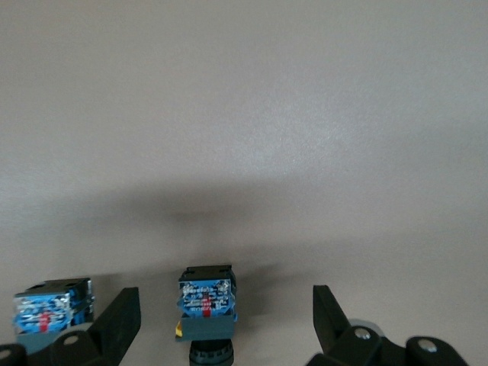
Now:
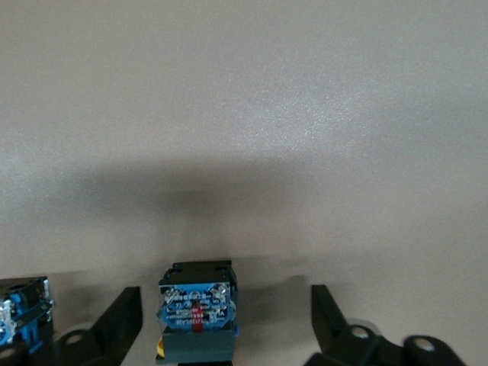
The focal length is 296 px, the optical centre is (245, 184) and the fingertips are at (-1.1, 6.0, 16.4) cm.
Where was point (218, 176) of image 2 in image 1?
[224, 199]
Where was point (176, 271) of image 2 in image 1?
[190, 273]
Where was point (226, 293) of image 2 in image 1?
[228, 288]
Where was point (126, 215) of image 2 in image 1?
[151, 230]
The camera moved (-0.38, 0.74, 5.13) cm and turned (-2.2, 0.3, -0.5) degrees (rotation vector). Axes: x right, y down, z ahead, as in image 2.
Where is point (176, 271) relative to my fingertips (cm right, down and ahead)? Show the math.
Match in image 1: (190, 273)
Lens distortion: small
Without the rotation = (190, 273) rotated by (2.2, -0.3, 0.5) degrees = (188, 260)
Parallax in x = 188 − 176 = 12 px
Pixels from centre = 188 − 245 = -57 px
Depth = (focal length × move right − pixels from centre × move ahead) / parallax = (296 × (-0.38) − (-57) × 5.13) / 12 = (-112.48 − (-292.41)) / 12 = 179.93 / 12 = 15.0 cm
Right of the camera = (x − centre x) × depth / focal length = (176 − 245) × 15.0 / 296 = -3.5 cm
Down from the camera = (y − centre y) × depth / focal length = (271 − 184) × 15.0 / 296 = 4.4 cm
From the fingertips = (right, down, depth) − fingertips = (-3.5, 4.4, 15.0) − (-1.1, 6.0, 16.4) = (-2.4, -1.6, -1.4) cm
Between the fingers? maybe
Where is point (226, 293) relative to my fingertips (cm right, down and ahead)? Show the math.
Match in image 1: (228, 288)
Lens distortion: small
Without the rotation = (228, 288) rotated by (2.2, -0.3, 0.5) degrees = (226, 275)
Parallax in y = 275 − 293 = -18 px
Pixels from centre = 275 − 184 = 91 px
Depth = (focal length × move down − pixels from centre × move ahead) / parallax = (296 × 0.74 − 91 × 5.13) / (-18) = (219.04 − 466.83) / (-18) = -247.79 / (-18) = 13.8 cm
Right of the camera = (x − centre x) × depth / focal length = (226 − 245) × 13.8 / 296 = -0.9 cm
Down from the camera = (y − centre y) × depth / focal length = (293 − 184) × 13.8 / 296 = 5.1 cm
From the fingertips = (right, down, depth) − fingertips = (-0.9, 5.1, 13.8) − (-1.1, 6.0, 16.4) = (0.2, -0.9, -2.6) cm
Between the fingers? maybe
